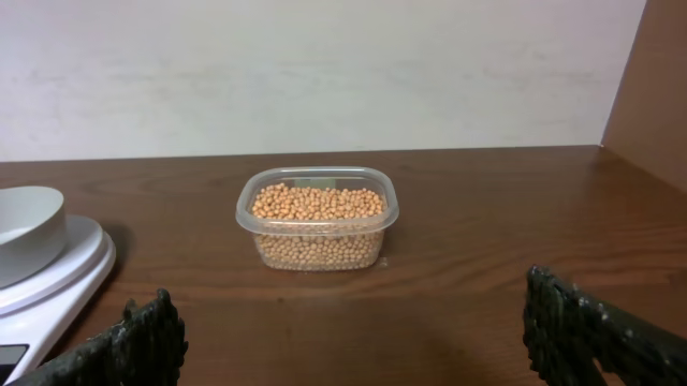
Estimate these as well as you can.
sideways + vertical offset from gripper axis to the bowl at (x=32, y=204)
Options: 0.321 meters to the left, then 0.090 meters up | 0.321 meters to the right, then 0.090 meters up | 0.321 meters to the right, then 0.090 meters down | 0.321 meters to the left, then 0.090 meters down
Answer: 0.321 meters to the left, then 0.090 meters down
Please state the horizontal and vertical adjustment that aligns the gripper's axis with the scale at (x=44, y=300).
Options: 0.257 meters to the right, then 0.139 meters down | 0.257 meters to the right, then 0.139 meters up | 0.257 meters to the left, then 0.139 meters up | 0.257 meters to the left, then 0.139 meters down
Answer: 0.257 meters to the left, then 0.139 meters down
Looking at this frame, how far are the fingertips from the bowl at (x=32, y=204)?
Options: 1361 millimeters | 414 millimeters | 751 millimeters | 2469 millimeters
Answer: 414 millimeters
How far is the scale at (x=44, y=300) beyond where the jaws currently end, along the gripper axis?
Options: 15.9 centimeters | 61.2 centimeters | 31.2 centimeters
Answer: 15.9 centimeters
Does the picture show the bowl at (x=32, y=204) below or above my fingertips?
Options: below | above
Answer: above
